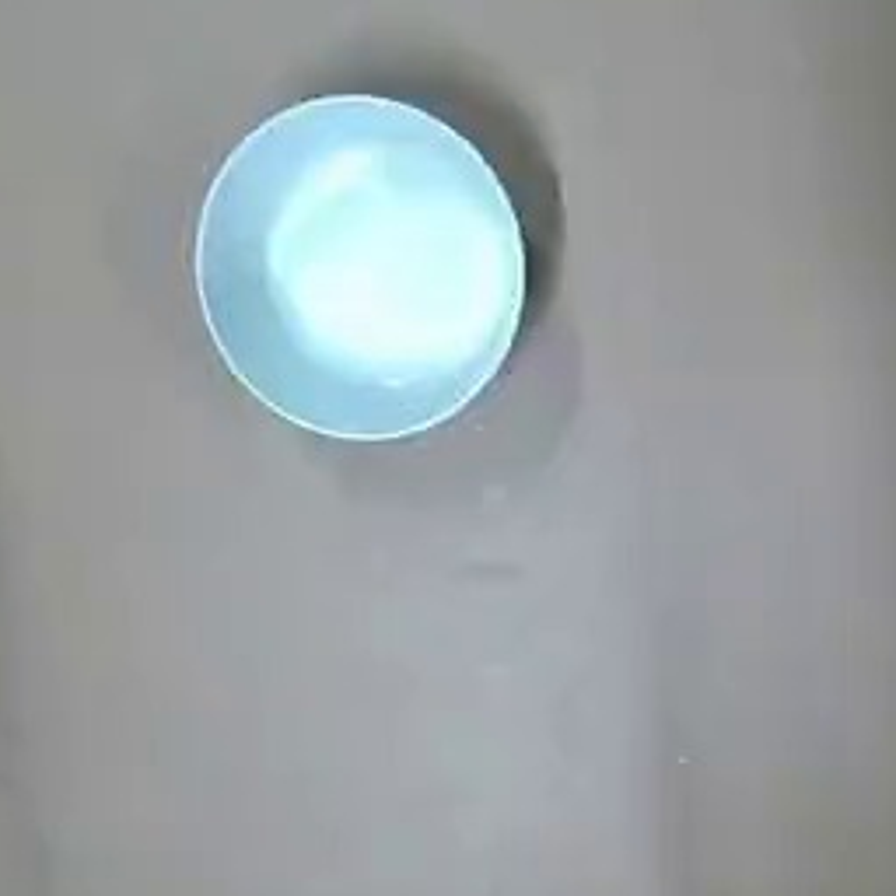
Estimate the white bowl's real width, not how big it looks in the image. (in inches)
Somewhere near 4.8 in.
